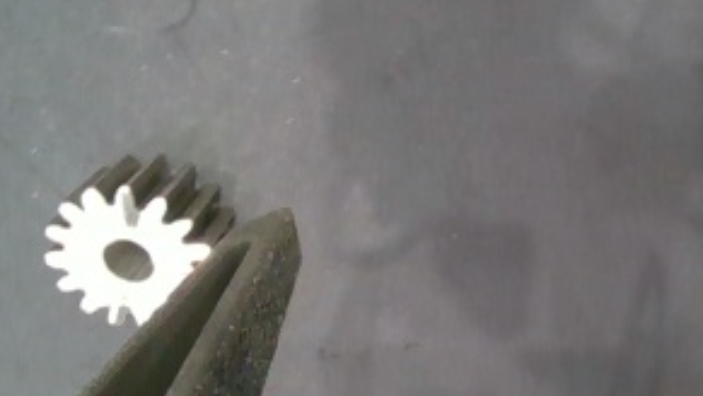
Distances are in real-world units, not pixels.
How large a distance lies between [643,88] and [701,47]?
0.074 feet

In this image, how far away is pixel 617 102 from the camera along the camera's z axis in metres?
0.25

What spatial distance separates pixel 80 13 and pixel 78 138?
4.2cm

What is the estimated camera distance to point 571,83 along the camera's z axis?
25.3cm

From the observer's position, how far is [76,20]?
0.27 meters

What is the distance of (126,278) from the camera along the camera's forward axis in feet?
0.90

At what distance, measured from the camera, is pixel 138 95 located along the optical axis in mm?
278

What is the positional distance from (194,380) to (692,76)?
8.23 inches

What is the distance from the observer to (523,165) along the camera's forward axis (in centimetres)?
26.7

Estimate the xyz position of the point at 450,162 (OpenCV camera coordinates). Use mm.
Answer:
(35, -12, 270)

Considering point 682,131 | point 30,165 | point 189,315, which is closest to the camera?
point 189,315

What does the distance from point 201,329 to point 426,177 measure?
0.18 m

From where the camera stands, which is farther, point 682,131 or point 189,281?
point 682,131

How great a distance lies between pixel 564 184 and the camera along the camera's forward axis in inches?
10.50

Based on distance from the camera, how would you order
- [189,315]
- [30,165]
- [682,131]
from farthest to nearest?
[30,165], [682,131], [189,315]

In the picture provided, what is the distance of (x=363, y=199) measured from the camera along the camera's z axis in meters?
0.28

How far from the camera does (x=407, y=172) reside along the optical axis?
0.899ft

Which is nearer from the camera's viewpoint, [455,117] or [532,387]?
[455,117]

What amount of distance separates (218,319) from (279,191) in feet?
0.60

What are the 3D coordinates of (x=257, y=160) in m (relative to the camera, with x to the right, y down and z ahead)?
(-0.030, -0.012, 0.281)

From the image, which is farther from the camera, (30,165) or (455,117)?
(30,165)

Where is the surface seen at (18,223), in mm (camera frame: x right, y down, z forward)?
(-112, 10, 304)

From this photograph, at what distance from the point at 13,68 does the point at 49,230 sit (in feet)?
0.18
